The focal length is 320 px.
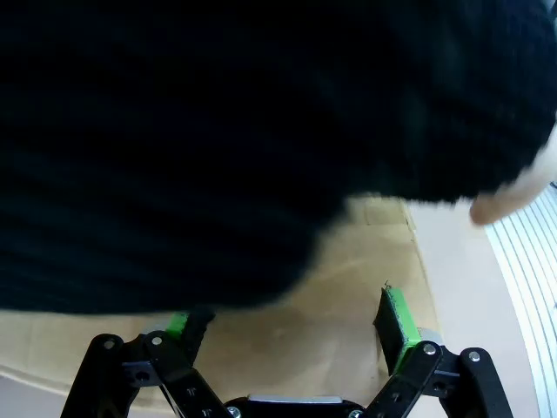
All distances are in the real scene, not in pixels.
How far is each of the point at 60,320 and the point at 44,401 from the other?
8.2cm

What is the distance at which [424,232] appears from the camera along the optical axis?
1.034 ft

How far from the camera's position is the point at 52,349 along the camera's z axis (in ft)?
0.704

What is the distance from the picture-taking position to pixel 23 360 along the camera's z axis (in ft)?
0.666

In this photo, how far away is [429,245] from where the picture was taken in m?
0.305

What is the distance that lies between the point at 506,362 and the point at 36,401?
0.439m

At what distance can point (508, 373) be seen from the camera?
21.4cm

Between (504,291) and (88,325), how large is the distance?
1.339 feet

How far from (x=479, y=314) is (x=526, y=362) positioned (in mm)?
80

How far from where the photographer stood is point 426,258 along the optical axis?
295 millimetres

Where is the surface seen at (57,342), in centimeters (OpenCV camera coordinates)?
(-20.1, 11.7, 21.9)

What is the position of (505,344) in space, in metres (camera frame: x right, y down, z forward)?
(0.222, 0.128, 0.234)

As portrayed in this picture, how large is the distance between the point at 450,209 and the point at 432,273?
9.6 centimetres

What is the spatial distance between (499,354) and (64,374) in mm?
398

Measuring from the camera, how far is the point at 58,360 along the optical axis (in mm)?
209

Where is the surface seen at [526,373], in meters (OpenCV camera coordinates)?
(0.245, 0.158, 0.212)

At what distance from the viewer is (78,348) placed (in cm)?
21.2

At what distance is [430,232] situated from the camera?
31.5 centimetres
